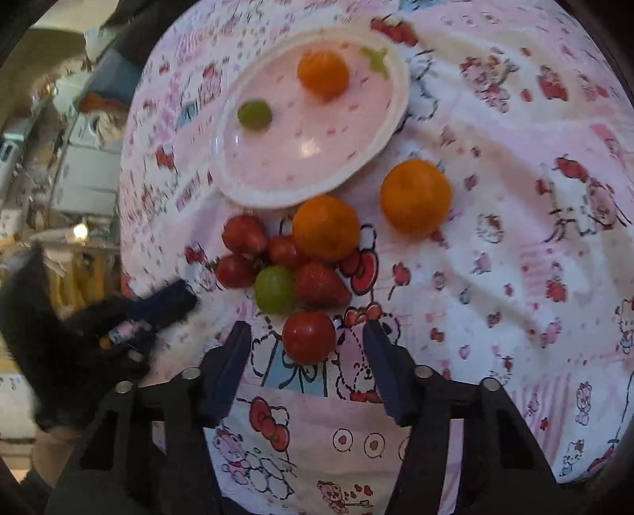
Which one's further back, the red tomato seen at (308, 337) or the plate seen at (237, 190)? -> plate
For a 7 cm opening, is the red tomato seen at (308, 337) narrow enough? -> yes
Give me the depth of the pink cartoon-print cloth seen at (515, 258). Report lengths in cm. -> 9.8
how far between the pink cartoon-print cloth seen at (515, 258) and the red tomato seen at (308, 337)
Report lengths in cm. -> 12.7
